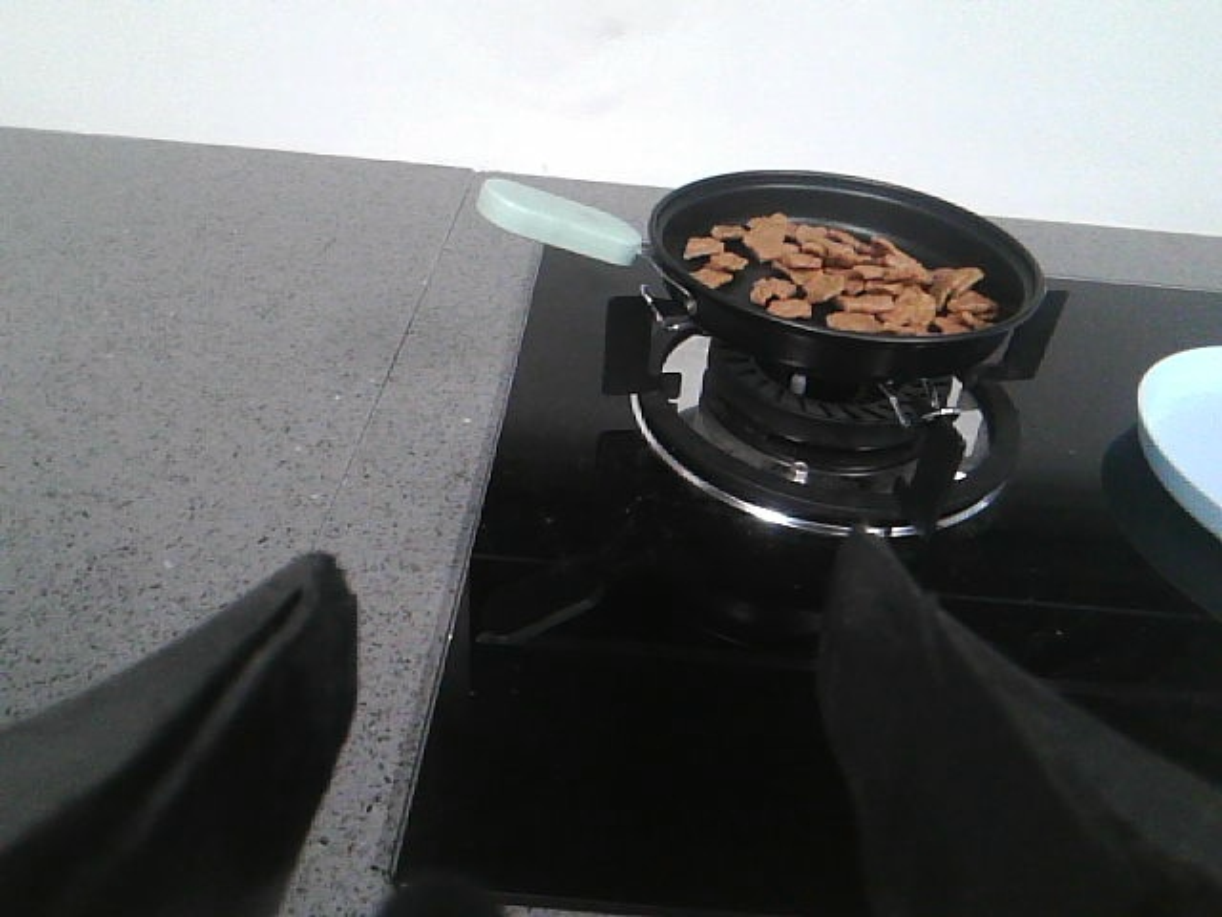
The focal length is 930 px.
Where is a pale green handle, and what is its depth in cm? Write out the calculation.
Pixel: (527, 211)
Opposite edges: (480, 196), (640, 249)
Apparent size = sqrt((640 - 480)^2 + (249 - 196)^2) = 169 px
Real size ≈ 6.2 cm
Distance from the camera = focal length * real size / apparent size = 930 * 6.2 / 169 = 34.1 cm
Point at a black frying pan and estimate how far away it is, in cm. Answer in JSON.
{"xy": [936, 230], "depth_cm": 44.9}
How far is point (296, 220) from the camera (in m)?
0.577
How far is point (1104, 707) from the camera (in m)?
0.320
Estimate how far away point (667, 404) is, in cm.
42.1
